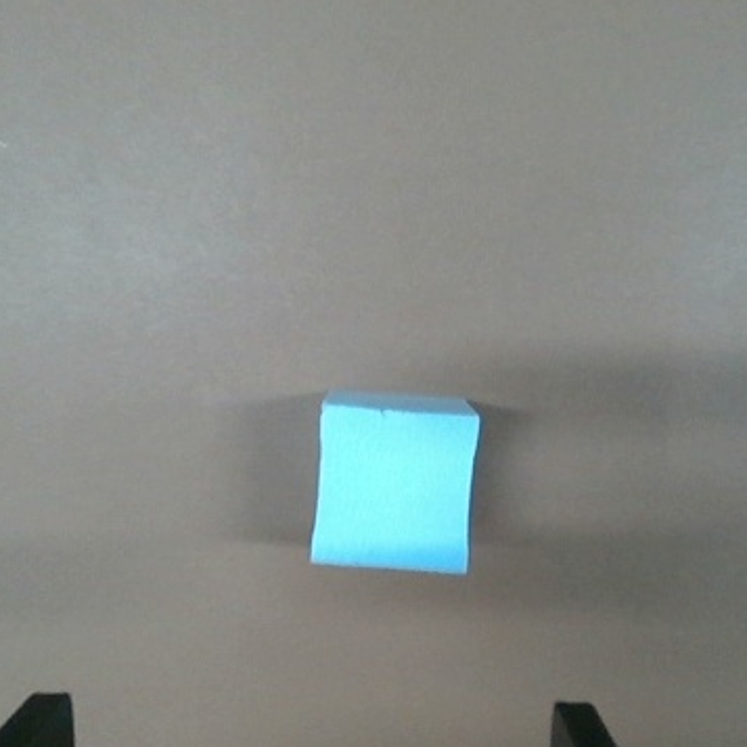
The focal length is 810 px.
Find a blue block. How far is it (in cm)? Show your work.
Pixel: (396, 453)
Opposite edges: (321, 476), (469, 487)
Size in pixels = sqrt((469 - 321)^2 + (487 - 476)^2) = 148 px
Real size: about 5.6 cm
Depth = focal length * real size / size in pixels = 810 * 5.6 / 148 = 30.6 cm
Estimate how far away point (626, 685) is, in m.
0.374
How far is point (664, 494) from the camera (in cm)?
36.0
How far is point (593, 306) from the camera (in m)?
0.349
